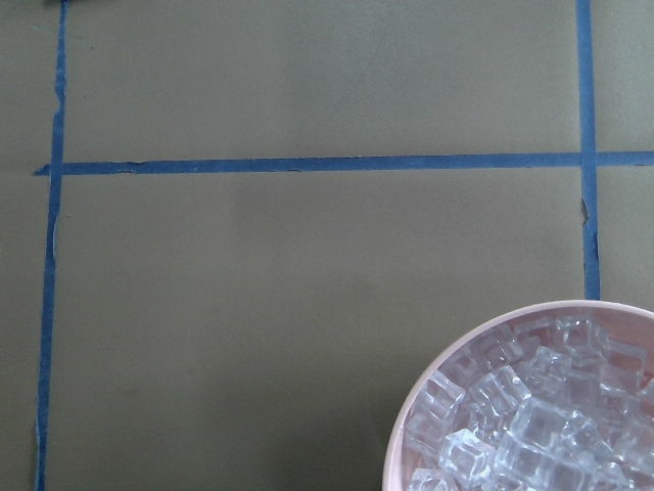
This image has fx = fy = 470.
Question: How far apart, point to point, are the spot at pixel (205, 125) and the spot at pixel (114, 377), in centimeters?
Answer: 20.6

Question: Let me know the depth of the spot at pixel (513, 453). Give it in centimeters.
Answer: 27.2

Question: What's the 3D distance the spot at pixel (513, 453) to the spot at pixel (199, 188), in centimeters?
Answer: 27.9

Question: Which sits further from the lens, the spot at pixel (114, 377) or the spot at pixel (599, 449)?
Answer: spot at pixel (114, 377)

Question: How much is the distance from the spot at pixel (599, 449) to the spot at pixel (183, 340), in centimeters?
Answer: 28.2

Question: Need depth of the spot at pixel (224, 354) from the camera. Give it in centimeters.
Answer: 35.4

